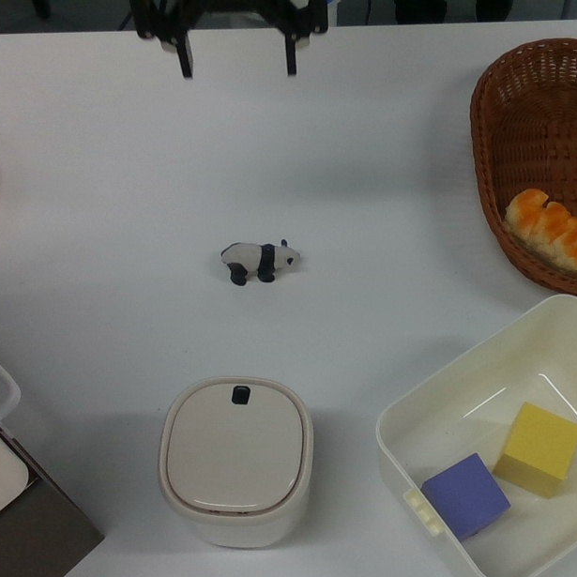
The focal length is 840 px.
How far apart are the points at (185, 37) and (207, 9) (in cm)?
4.4
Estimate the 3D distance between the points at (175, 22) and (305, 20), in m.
0.096
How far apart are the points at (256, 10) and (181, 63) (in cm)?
8.4
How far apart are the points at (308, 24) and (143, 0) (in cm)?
12.1
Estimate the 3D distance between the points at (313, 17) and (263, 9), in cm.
3.9
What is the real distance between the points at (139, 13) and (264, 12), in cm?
9.1
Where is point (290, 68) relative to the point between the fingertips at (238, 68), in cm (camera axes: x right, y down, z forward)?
4.3, 0.4, -1.1
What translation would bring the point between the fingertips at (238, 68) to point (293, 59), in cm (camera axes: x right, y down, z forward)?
4.5, -0.2, -1.4
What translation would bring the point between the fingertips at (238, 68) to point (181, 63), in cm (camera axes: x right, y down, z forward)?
-4.2, 0.3, -2.2
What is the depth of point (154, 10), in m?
0.633
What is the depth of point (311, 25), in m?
0.629
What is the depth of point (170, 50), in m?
0.650
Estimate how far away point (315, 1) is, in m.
0.609
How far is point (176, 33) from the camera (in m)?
0.628
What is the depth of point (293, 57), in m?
0.664
